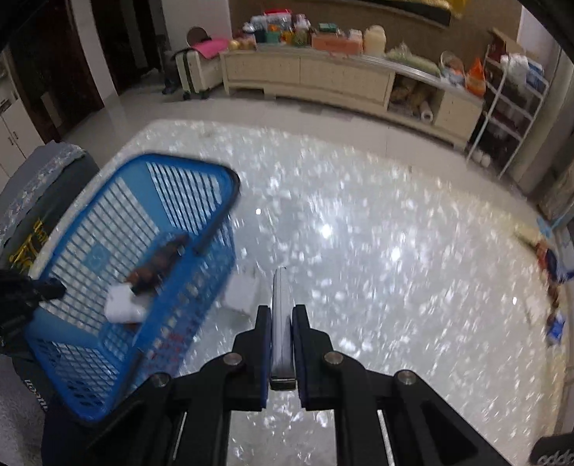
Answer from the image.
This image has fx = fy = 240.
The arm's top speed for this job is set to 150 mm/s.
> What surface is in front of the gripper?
A table with a patterned white cloth
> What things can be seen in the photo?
There is a blue bin with brown and white items in it, a slim pale object between dark gripper fingers, a small white item on the cloth, and a cluttered low shelf at the back.
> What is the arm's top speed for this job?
150 mm/s
> How far away does the spot at (303, 425) sit from the point where this was shot (cm)? Format: JSON
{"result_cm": 20.8}
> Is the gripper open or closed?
The gripper is mostly closed, with its fingers close together.
